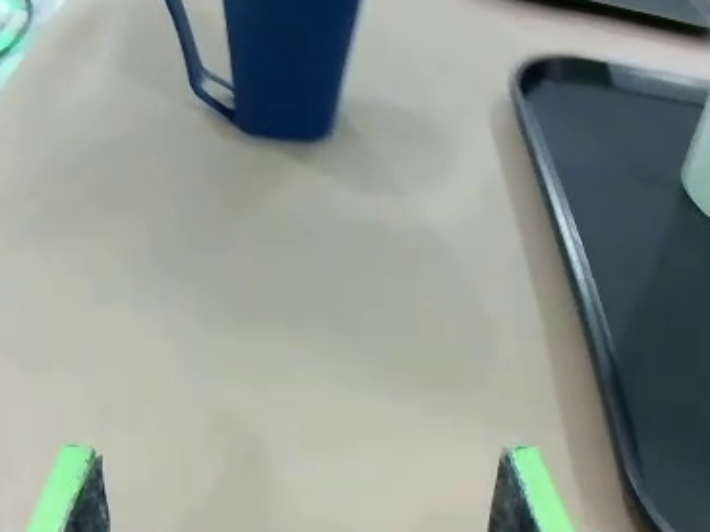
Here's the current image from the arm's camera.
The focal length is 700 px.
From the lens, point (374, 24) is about 461 mm away.
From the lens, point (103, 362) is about 249 mm away.
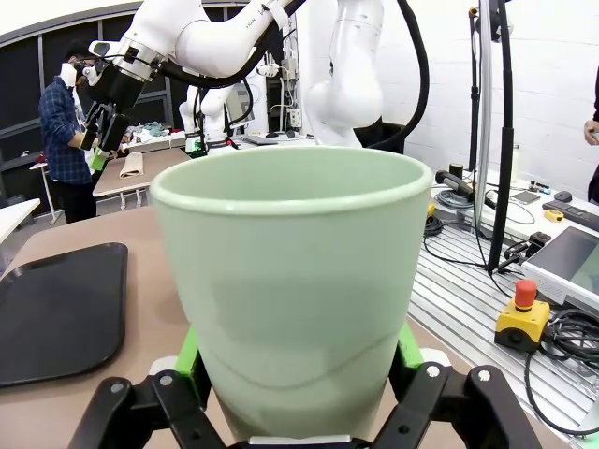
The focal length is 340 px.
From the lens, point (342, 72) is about 668 mm away.
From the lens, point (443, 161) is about 2891 mm away.
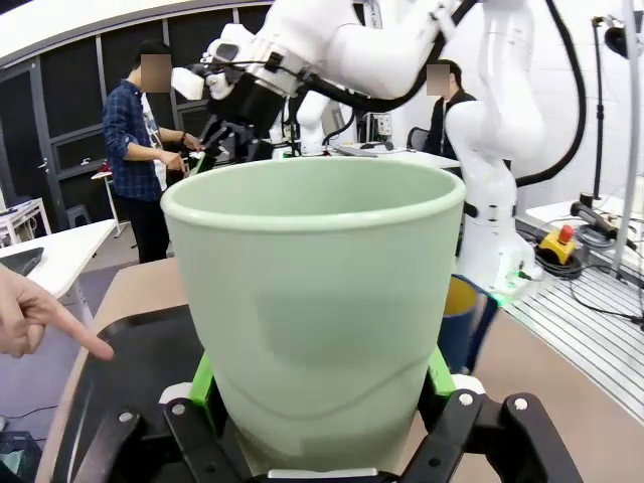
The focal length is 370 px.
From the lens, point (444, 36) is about 442 mm away.
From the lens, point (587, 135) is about 2133 mm away.
